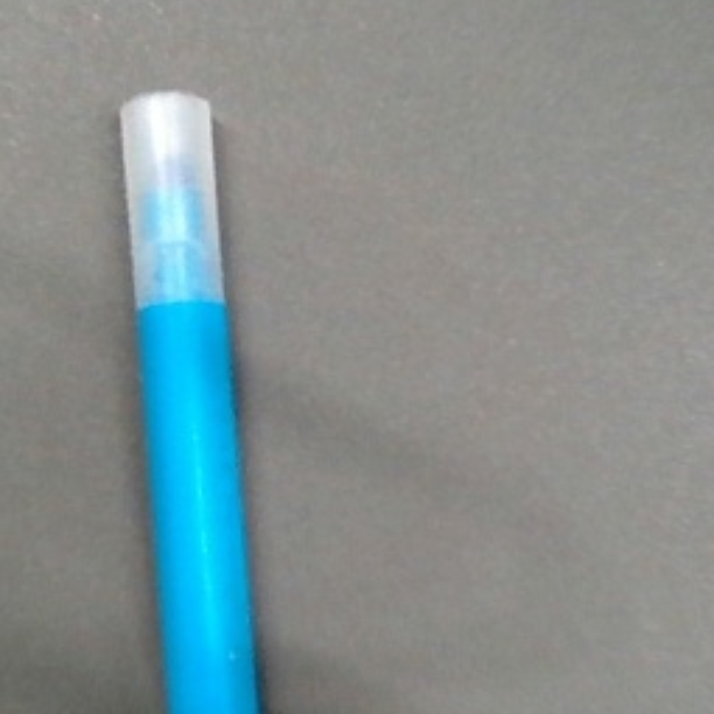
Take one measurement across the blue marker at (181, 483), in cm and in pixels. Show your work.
Physical size ≈ 1.5 cm
Endpoints: (149, 486), (238, 479)
Size in the image = √((238 - 149)² + (486 - 479)²) = 89 px
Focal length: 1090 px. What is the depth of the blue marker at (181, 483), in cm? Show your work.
Depth = focal length × physical size / size in the image = 1090 × 1.5 / 89 = 18.4 cm
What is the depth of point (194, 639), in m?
0.18
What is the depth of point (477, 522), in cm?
19.4
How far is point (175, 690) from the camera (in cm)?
18.7
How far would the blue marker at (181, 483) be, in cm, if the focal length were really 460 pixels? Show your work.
Depth = focal length × physical size / size in the image = 460 × 1.5 / 89 = 7.8 cm
